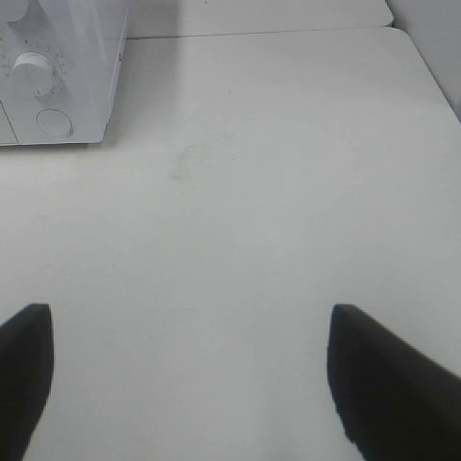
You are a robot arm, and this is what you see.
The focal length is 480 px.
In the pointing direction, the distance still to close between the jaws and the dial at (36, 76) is thirty-six centimetres.
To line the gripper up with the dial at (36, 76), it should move thirteen centimetres left and three centimetres up.
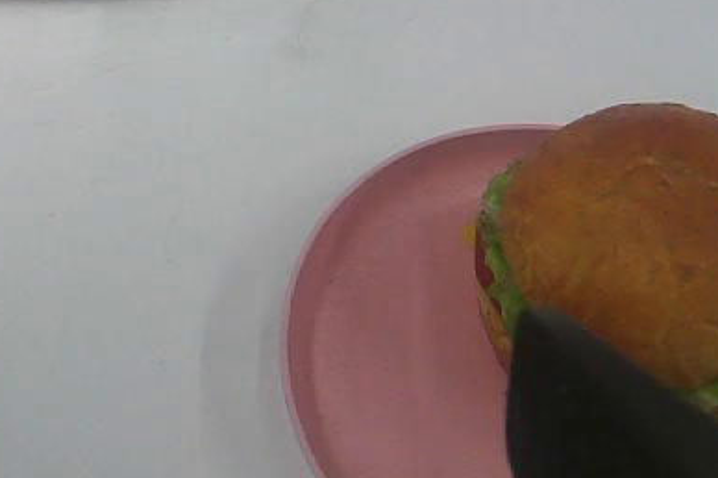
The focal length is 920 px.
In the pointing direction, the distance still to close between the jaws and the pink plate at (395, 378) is twenty centimetres.
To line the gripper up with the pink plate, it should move six centimetres right and fifteen centimetres down.
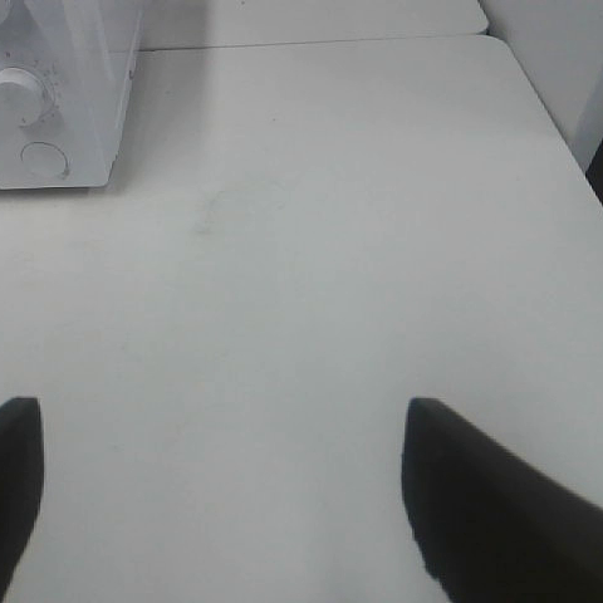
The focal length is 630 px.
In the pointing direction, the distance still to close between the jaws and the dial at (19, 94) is thirty-six centimetres.
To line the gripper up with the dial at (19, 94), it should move fourteen centimetres left and three centimetres up.
